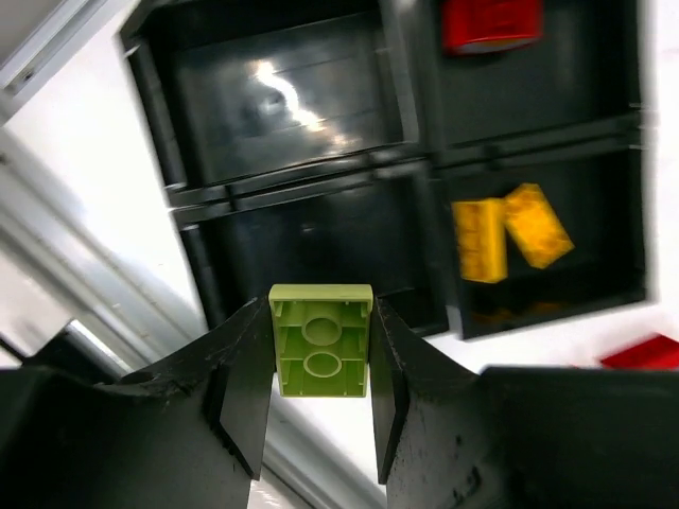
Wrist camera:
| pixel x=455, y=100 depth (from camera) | 327 mm |
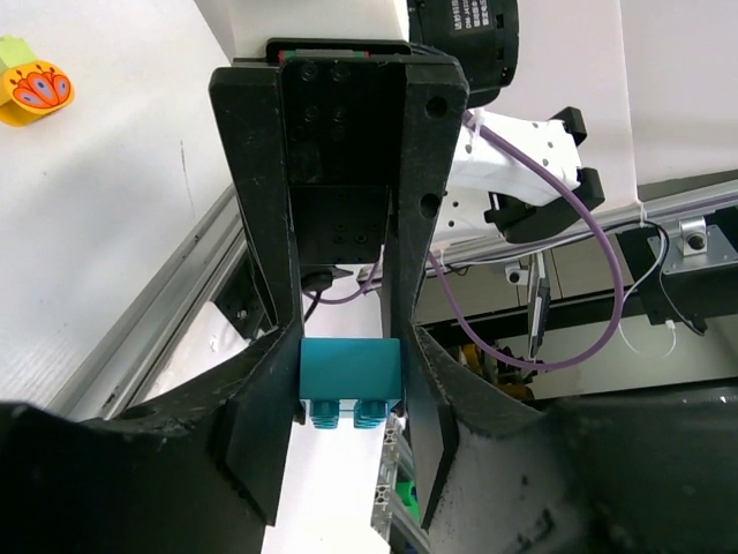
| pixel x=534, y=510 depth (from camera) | 46 mm |
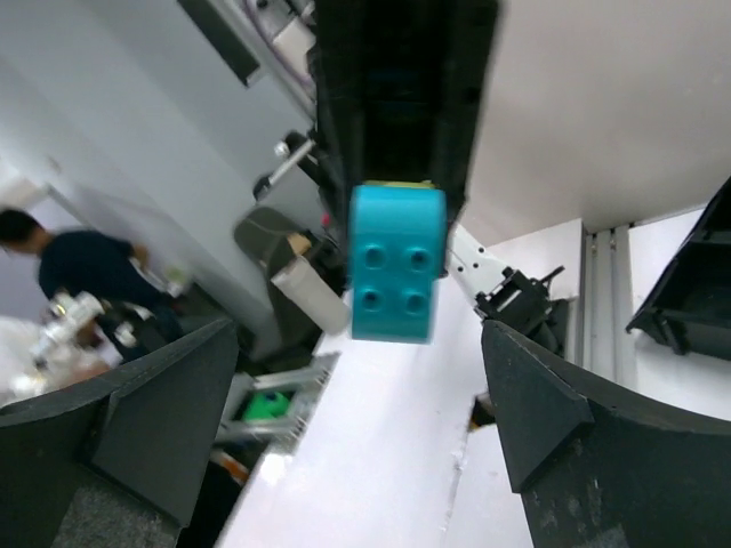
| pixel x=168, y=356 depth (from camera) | 106 mm |
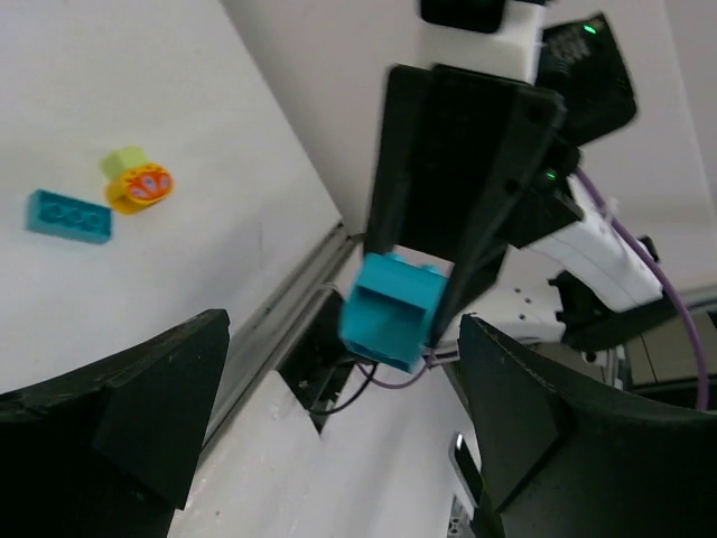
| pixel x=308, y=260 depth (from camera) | 712 mm |
